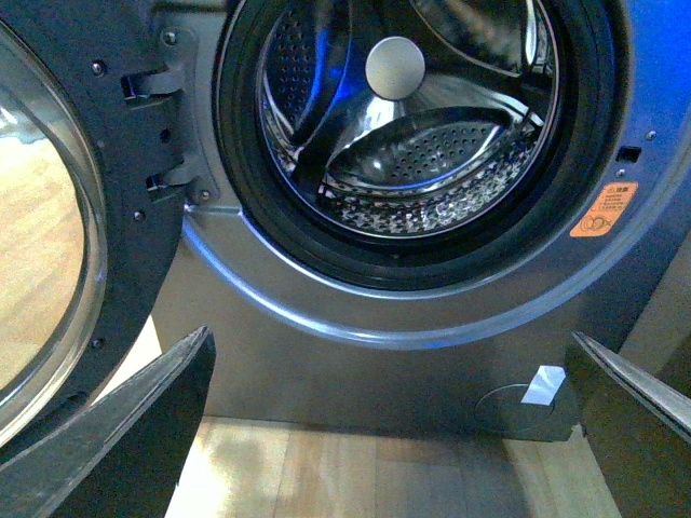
I want to know how far the spot at pixel 530,309 is from the camera. Answer in a sentence. The distance from the camera to the spot at pixel 530,309 is 50.9 cm.
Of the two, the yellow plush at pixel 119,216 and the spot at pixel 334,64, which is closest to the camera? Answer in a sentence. I'd need a view that shows the yellow plush, and this one doesn't.
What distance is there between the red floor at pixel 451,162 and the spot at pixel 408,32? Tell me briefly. There isn't a red floor in this view.
Point to the wooden floor, then give the depth in centimetres. 367,475, 63.0 cm
